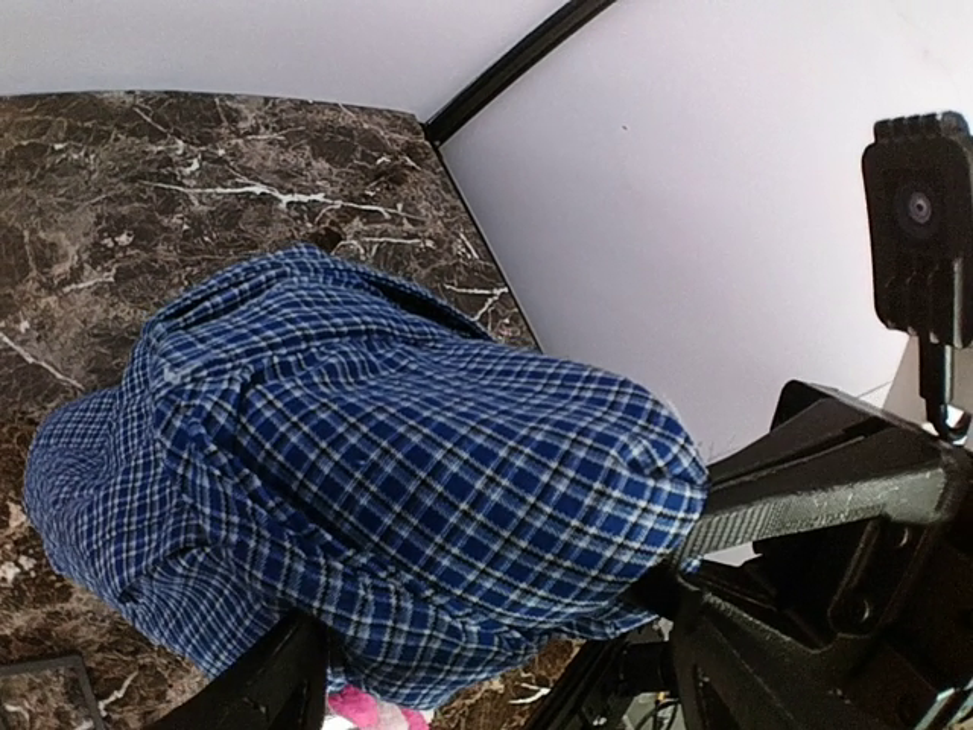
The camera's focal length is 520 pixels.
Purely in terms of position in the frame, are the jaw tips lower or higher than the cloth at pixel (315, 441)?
In the frame, the jaw tips appear lower than the cloth at pixel (315, 441).
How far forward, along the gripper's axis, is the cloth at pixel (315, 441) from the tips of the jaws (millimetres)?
The cloth at pixel (315, 441): 13 mm.
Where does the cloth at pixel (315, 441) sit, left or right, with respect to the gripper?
Going by the photo, left.
